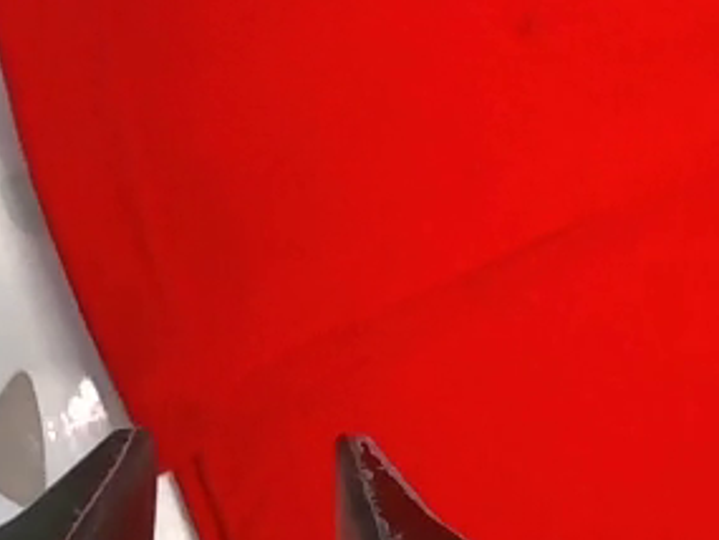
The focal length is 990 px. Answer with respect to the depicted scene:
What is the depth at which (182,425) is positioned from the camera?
0.20m

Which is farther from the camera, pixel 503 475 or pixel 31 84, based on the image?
pixel 503 475

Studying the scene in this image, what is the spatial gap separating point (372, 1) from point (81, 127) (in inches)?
2.56

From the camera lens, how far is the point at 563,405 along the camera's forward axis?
247 millimetres

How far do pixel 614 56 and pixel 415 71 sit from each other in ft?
0.18

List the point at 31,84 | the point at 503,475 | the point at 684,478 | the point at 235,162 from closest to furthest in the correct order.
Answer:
the point at 31,84 < the point at 235,162 < the point at 503,475 < the point at 684,478

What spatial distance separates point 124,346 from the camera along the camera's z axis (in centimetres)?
18.9

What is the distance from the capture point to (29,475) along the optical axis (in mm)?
184

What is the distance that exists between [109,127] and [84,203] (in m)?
0.01

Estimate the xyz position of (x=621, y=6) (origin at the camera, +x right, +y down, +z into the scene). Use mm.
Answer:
(61, -61, 234)

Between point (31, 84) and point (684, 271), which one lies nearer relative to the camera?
point (31, 84)

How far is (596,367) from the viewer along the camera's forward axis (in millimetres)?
251

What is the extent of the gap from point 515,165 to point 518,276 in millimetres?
26

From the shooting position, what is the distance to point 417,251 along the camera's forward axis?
0.22m

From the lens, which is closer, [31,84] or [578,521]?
[31,84]

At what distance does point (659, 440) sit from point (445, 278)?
0.09 m

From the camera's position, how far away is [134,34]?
178 mm

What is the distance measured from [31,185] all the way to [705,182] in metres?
0.17

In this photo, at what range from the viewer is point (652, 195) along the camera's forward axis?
0.25 meters

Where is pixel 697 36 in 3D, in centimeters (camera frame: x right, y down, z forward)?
(8.3, -5.7, 24.7)

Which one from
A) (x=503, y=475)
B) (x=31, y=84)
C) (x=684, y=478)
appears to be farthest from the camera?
(x=684, y=478)

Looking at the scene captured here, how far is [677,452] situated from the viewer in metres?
0.27

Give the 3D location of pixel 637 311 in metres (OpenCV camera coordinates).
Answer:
(0.070, 0.011, 0.254)
